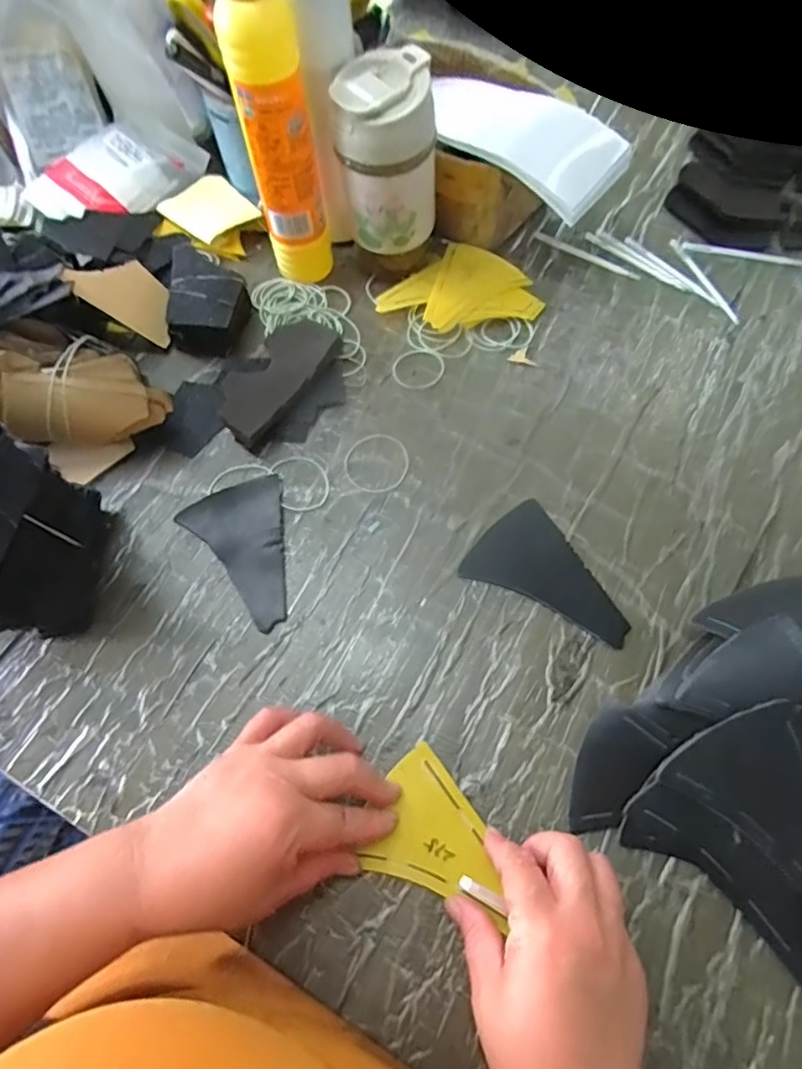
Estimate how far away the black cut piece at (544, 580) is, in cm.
42.3
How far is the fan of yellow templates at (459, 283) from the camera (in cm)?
53.1
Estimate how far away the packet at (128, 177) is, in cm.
58.4
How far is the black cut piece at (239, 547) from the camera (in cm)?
43.5
